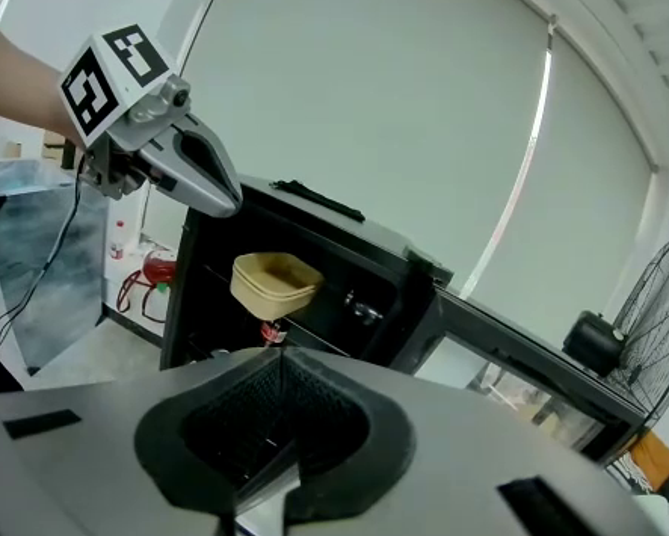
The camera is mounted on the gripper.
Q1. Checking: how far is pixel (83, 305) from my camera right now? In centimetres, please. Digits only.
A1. 71

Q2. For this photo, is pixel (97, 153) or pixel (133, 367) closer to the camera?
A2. pixel (97, 153)

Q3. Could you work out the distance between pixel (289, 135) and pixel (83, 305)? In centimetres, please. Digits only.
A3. 132

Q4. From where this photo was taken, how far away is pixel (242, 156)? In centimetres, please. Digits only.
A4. 89

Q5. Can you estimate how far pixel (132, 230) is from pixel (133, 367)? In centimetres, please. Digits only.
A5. 73

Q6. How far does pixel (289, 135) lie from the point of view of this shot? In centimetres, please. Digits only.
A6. 88

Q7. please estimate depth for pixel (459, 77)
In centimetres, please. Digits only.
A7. 83

